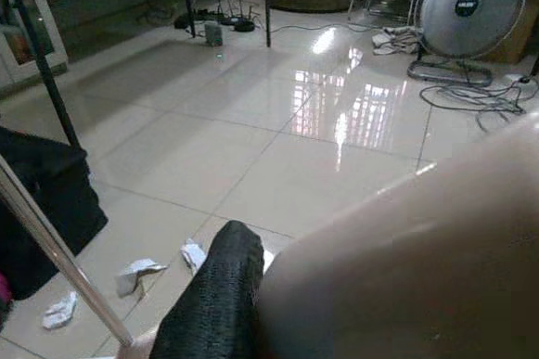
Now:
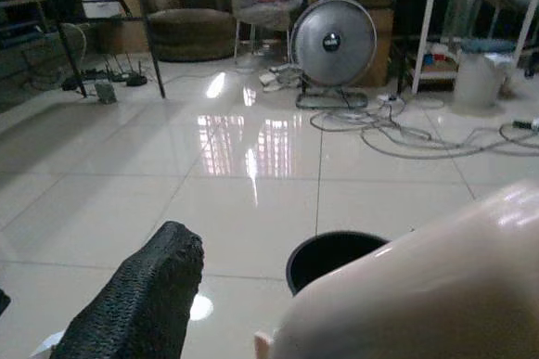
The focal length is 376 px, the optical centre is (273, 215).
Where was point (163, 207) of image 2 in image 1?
[252, 159]
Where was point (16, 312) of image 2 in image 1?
[109, 233]
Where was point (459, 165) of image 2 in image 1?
out of view
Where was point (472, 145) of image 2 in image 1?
out of view
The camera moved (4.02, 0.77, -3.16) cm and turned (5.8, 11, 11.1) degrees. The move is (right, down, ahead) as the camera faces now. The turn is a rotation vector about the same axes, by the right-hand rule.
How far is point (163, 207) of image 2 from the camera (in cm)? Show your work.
Same point in image 1: (252, 159)
Lens distortion: small
With the camera's turn undone = (252, 159) rotated by (-5.8, -11, -11.1) degrees = (172, 208)
Parallax in x = 172 - 163 = 9 px, too small to triangulate
Depth ≈ 128.6 cm
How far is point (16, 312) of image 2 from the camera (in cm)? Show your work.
Same point in image 1: (109, 233)
Lens distortion: small
With the camera's turn undone = (109, 233) rotated by (-5.8, -11, -11.1) degrees = (23, 319)
Parallax in x = 23 - 16 = 7 px, too small to triangulate
Depth ≈ 95.5 cm
